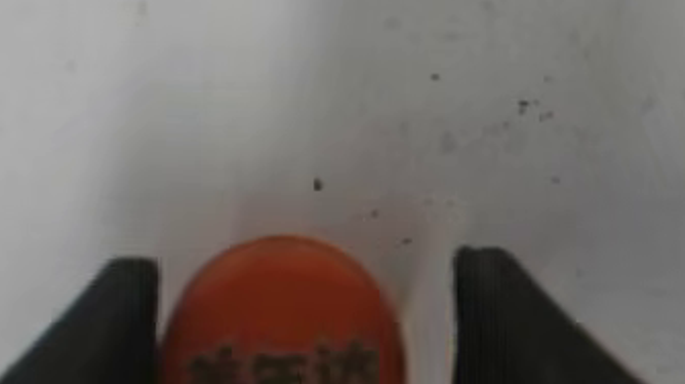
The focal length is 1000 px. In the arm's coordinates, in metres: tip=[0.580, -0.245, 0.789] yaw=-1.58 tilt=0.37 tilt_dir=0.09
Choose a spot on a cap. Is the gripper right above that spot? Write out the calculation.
Cap: pixel (284, 370)
Going straight down, the gripper lands at: (308, 332)
Offset right in the picture ~ -0.003 m
Offset up in the picture ~ -0.001 m
Picture right, in the arm's axes = (cos(yaw), sin(yaw)) = (cos(-1.58), sin(-1.58)) = (-0.009, -1.000)
Picture up, in the arm's axes = (-sin(yaw), cos(yaw)) = (1.000, -0.009)
Move = offset right * picture right + offset up * picture up = -0.003 * (-0.009, -1.000) + (-0.001) * (1.000, -0.009) = (-0.001, 0.003) m
New position = tip + move = (0.580, -0.245) + (-0.001, 0.003) = (0.579, -0.242) m
Length of the move = sqrt((-0.001)**2 + 0.003**2) = 0.003 m
Lined up (within 0.02 m)? 0.003 < 0.02, so yes
